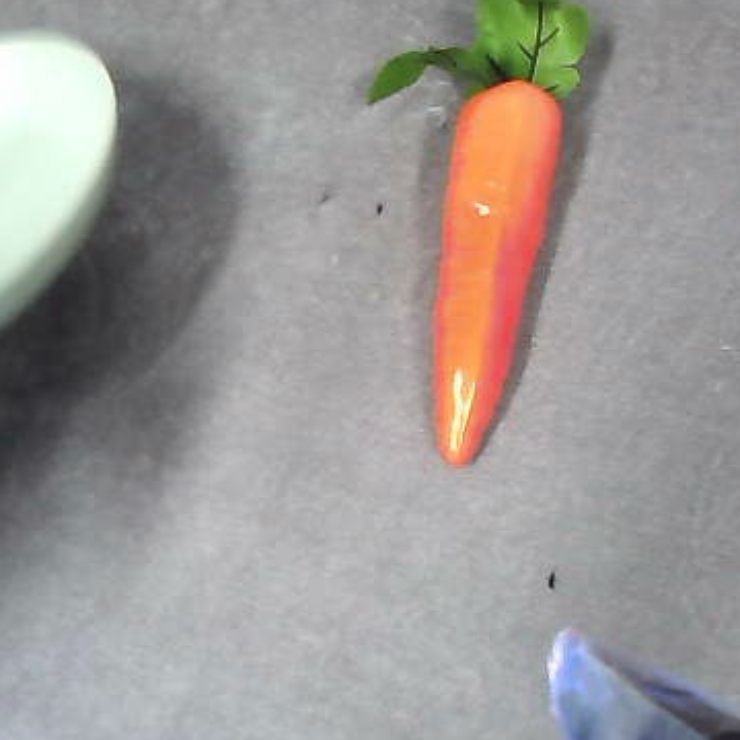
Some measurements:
Swinging the camera to the right, is the carrot at x=521, y=64 lost from view later or earlier than the middle of the current shot?
A. earlier
B. later
B
If the carrot at x=521, y=64 were moved to the opposite side of the gripper, would it then be to the right of the gripper from the camera's view?
A. yes
B. no
B
